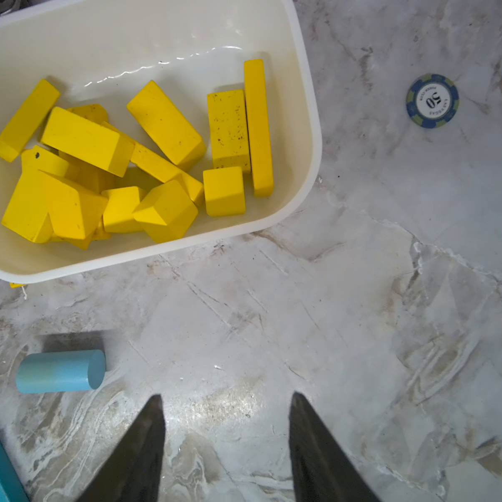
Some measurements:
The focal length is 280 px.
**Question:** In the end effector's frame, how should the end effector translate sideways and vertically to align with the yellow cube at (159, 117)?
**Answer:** Aligning the claw with the yellow cube at (159, 117) in the gripper frame takes 2.1 in left and 3.0 in up.

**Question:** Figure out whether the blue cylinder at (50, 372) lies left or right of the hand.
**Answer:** My answer: left.

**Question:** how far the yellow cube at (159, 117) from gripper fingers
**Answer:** The yellow cube at (159, 117) is 7.6 in away.

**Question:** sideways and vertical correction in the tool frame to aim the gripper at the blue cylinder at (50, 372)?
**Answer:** It's 5.6 in left and 3.7 in down in the gripper's frame.

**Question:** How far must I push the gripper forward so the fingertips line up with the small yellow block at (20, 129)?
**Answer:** 6.4 in or so.

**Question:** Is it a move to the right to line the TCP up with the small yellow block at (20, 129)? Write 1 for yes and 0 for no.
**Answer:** 0

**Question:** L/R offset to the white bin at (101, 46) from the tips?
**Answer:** About 3.9 in left.

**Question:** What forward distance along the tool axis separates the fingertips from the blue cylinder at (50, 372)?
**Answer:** 3.8 in forward.

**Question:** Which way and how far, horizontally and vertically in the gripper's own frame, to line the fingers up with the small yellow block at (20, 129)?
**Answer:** It's 6.2 in left and 2.7 in up.

